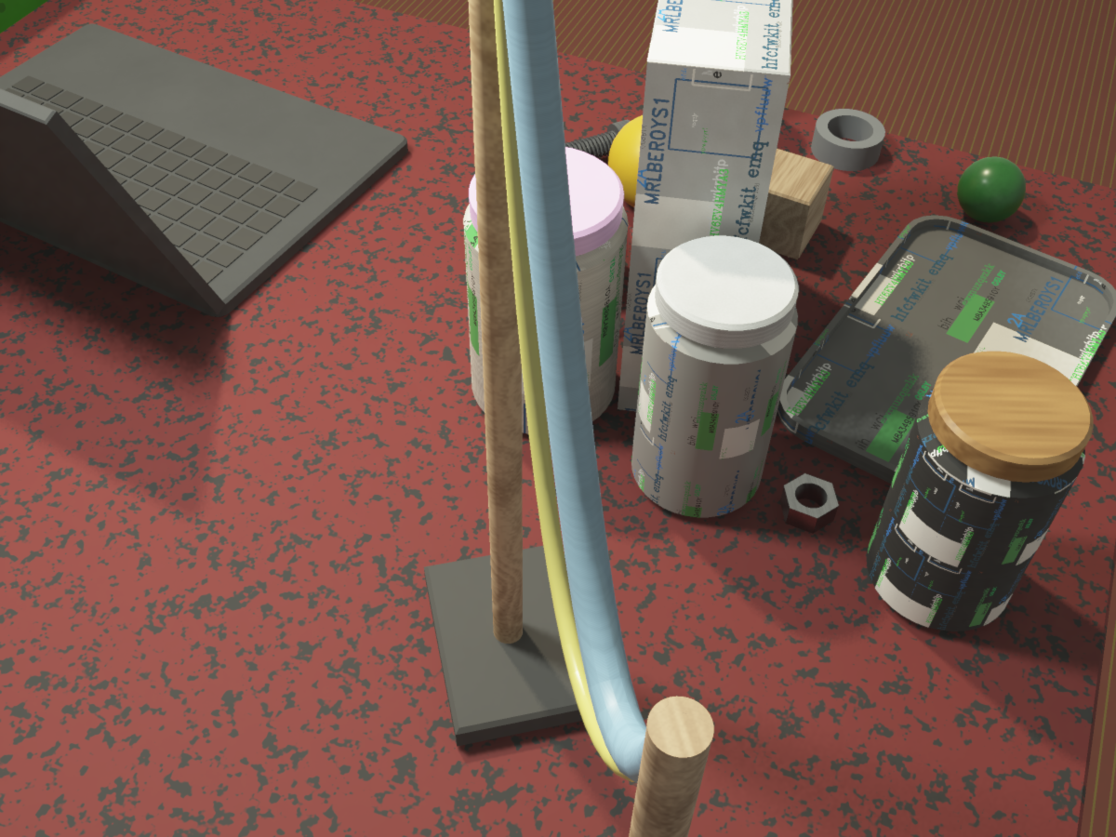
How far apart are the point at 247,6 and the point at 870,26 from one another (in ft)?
6.873

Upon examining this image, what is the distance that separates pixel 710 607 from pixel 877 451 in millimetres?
142

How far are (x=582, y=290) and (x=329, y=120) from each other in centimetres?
34.6

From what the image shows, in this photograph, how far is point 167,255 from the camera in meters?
0.642

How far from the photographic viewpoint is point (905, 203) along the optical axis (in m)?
0.800

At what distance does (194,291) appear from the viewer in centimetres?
67.9

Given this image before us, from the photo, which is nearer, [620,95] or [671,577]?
[671,577]

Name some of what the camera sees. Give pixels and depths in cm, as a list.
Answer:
- nut (813,493): 62.2 cm
- laptop (179,162): 79.3 cm

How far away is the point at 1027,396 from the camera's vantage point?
1.642 feet

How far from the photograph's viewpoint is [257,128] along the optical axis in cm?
82.3

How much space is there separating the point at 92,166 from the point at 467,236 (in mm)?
184

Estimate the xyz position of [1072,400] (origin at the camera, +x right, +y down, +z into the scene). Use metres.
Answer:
(0.219, -0.008, 0.499)

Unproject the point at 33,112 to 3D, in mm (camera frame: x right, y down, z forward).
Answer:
(-241, -140, 537)

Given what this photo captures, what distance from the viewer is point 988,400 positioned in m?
0.499

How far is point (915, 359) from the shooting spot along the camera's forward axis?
69.5 cm

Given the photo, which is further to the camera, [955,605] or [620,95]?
[620,95]

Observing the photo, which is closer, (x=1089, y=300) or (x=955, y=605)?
(x=955, y=605)

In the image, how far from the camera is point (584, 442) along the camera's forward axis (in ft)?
0.984
